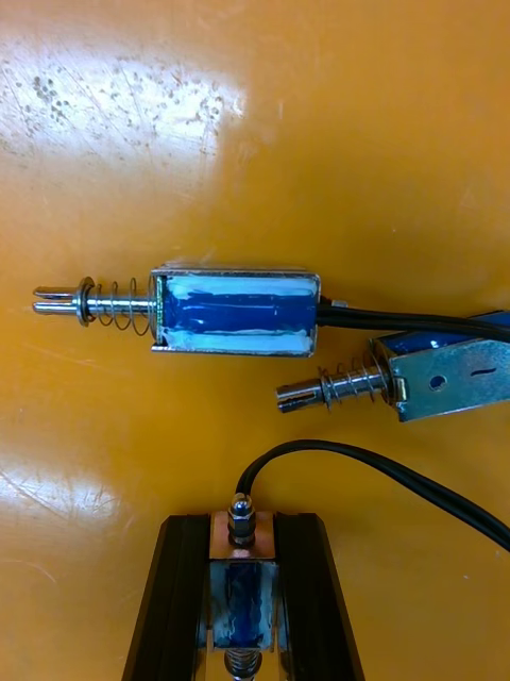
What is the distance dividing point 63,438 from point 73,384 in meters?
0.014

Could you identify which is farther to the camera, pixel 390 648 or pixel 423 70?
pixel 390 648

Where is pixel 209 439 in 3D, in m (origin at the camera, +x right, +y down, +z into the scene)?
(-0.008, 0.025, 0.095)

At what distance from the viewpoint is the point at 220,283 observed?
7.4cm

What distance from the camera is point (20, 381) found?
91mm

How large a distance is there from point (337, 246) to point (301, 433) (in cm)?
4.2

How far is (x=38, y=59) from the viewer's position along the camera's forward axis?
2.97 inches

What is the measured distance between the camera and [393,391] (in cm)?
7.9

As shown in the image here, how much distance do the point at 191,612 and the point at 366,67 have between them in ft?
0.339

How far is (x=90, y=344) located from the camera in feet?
0.293

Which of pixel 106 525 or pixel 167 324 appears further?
pixel 106 525

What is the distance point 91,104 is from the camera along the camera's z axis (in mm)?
77

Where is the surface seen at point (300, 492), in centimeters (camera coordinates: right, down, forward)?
(1.3, 3.8, 9.9)

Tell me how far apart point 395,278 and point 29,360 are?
8.0 cm

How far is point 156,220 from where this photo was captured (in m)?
0.083

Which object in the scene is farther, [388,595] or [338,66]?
[388,595]

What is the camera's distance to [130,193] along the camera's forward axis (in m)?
0.081

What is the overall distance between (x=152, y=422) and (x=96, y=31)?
0.254 feet

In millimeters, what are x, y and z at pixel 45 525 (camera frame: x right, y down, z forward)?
(-49, 47, 101)

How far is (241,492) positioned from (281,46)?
0.298ft

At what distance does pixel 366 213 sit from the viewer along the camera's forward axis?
3.26 inches
